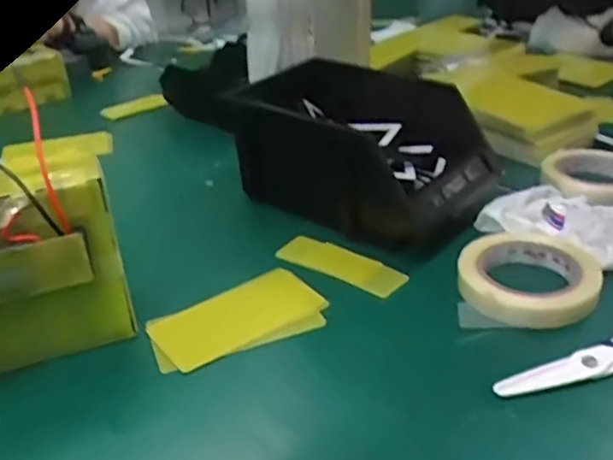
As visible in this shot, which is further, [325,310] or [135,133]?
[135,133]

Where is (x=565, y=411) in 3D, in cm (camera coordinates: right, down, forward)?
(17.2, 12.1, 43.1)

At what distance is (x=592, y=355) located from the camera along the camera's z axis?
1.555ft

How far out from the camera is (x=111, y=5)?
1190mm

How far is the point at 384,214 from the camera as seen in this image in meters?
0.59

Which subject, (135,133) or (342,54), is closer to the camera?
(342,54)

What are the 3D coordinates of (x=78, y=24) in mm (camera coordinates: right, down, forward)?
(-394, -355, 1120)

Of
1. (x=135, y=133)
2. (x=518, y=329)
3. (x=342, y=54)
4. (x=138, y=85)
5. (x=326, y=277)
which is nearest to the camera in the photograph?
(x=518, y=329)

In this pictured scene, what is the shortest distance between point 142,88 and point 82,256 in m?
0.77

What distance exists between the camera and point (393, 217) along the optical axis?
0.59 metres

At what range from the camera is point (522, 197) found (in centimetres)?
65.4

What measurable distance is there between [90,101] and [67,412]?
80.0 cm

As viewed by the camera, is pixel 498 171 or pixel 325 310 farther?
pixel 498 171

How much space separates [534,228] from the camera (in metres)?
0.60

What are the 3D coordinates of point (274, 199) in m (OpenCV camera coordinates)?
(-0.033, -0.032, 0.675)

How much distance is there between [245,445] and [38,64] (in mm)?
777

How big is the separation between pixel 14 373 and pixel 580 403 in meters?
0.42

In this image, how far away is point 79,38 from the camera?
1.11 metres

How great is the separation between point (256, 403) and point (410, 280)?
188mm

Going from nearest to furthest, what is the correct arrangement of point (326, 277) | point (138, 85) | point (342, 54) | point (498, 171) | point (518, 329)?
point (518, 329) → point (326, 277) → point (498, 171) → point (342, 54) → point (138, 85)

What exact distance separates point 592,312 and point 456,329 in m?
0.12

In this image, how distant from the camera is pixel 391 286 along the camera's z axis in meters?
0.56

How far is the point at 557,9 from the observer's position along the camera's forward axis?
1059 millimetres
